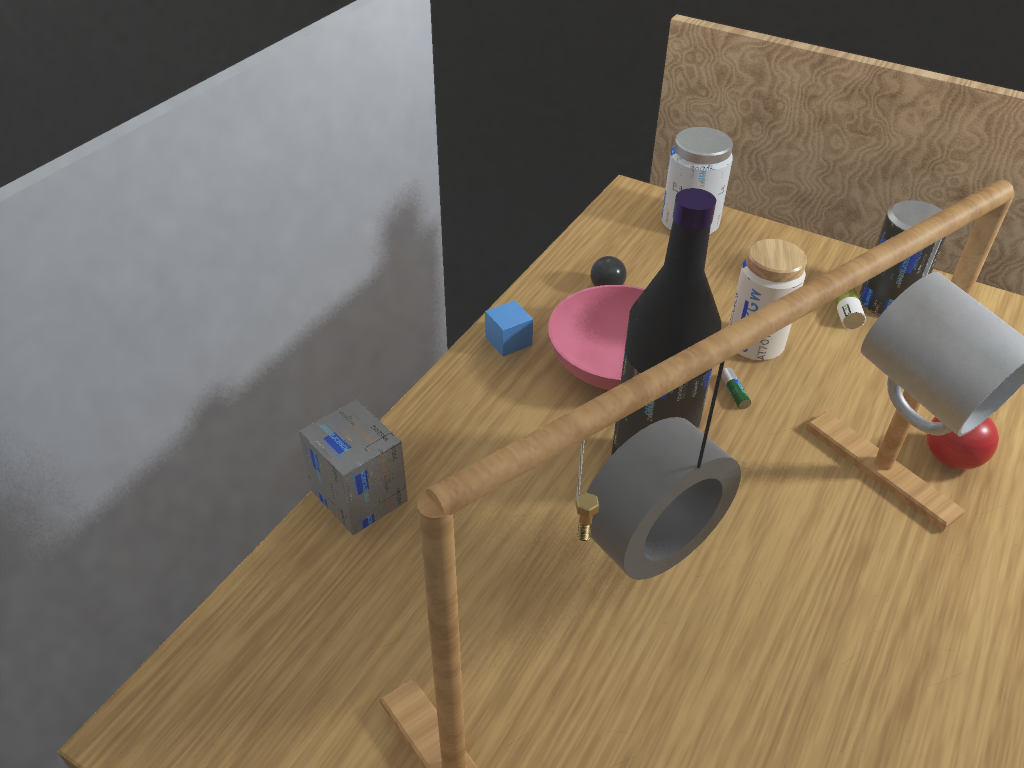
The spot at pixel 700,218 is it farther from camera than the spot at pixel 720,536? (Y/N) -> N
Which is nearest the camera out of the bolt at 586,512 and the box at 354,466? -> Should be the bolt.
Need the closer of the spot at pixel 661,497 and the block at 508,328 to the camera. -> The spot at pixel 661,497 is closer to the camera.
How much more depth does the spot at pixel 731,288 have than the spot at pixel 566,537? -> I'd say 271 millimetres.
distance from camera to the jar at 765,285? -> The camera is 926 millimetres from the jar at 765,285.
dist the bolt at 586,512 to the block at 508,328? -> Roughly 465 millimetres in a straight line.
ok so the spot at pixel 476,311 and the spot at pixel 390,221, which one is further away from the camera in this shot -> It's the spot at pixel 476,311.
